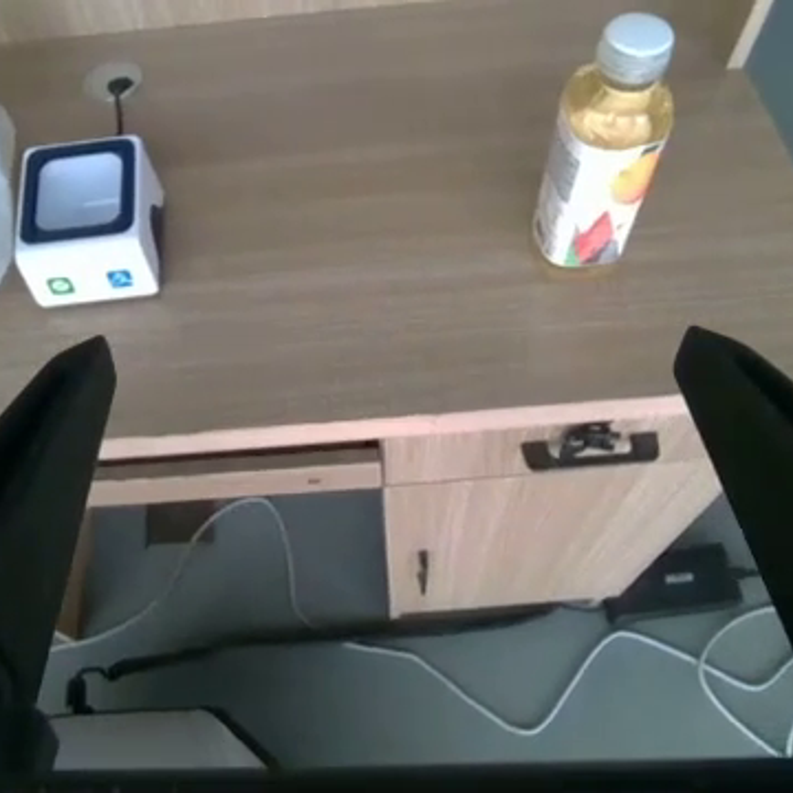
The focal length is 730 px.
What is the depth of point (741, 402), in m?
0.102
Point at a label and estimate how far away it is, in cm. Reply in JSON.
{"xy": [593, 177], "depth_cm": 45.0}
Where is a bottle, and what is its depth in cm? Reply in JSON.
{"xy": [617, 106], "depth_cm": 41.8}
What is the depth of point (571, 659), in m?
1.075
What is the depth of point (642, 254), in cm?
54.1
